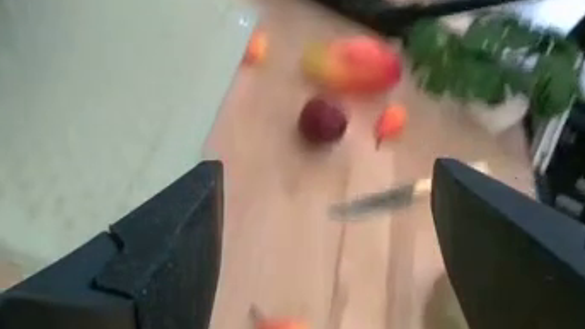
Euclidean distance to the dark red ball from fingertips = 416 mm.
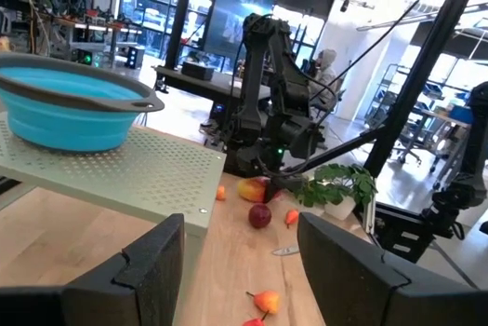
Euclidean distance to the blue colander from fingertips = 251 mm.
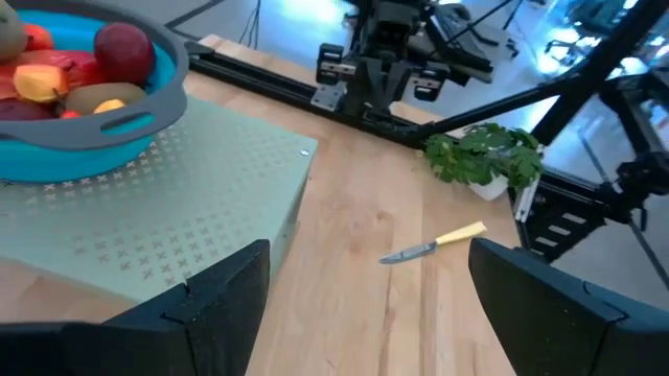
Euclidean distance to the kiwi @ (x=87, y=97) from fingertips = 268 mm.
